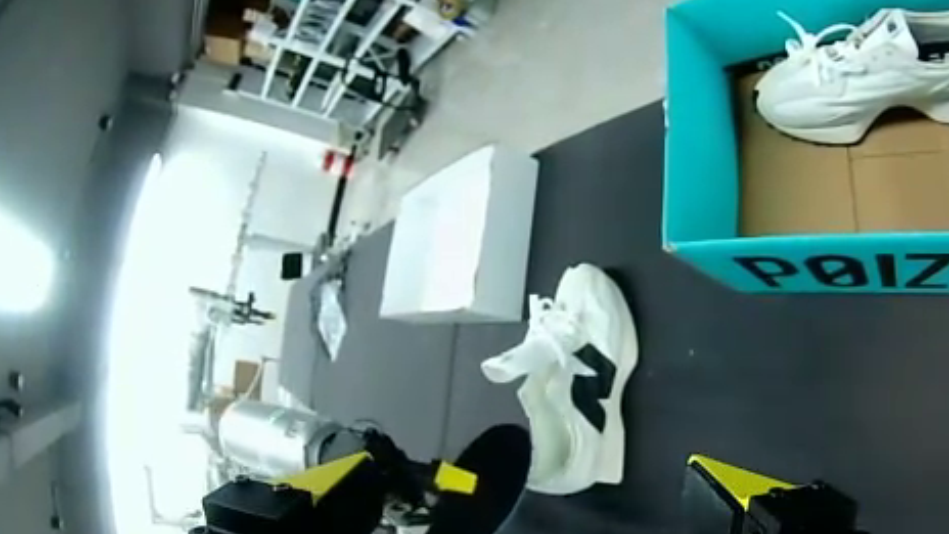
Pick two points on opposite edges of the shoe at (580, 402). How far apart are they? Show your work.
True size ~ 24.9 cm
Edge pixels: (539, 298), (613, 482)
Apparent size = sqrt((613 - 539)**2 + (482 - 298)**2) = 198 px
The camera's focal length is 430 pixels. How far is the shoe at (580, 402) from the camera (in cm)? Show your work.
Distance from the camera = focal length * true size / apparent size = 430 * 24.9 / 198 = 54.1 cm
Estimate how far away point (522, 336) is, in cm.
70.2
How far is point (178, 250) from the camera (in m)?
3.42
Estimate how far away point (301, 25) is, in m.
2.75
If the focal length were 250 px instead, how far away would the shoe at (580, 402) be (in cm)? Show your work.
Distance from the camera = focal length * true size / apparent size = 250 * 24.9 / 198 = 31.4 cm
